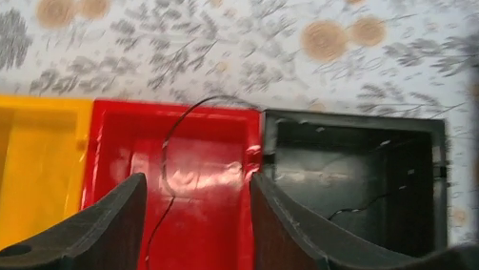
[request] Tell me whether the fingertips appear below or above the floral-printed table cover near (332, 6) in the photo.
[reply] Below
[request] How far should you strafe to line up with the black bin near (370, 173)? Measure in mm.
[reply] Right by 143 millimeters
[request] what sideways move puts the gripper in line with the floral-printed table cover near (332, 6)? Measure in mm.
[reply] Right by 122 millimeters
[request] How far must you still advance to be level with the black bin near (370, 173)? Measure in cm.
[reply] 9.6 centimeters
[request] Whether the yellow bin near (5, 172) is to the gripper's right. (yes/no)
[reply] No
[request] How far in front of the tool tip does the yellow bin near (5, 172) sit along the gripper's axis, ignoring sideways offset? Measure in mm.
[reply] 113 millimeters
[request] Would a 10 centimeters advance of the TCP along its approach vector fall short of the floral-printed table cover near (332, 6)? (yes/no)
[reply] Yes
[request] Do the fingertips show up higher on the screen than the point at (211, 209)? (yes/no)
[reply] Yes
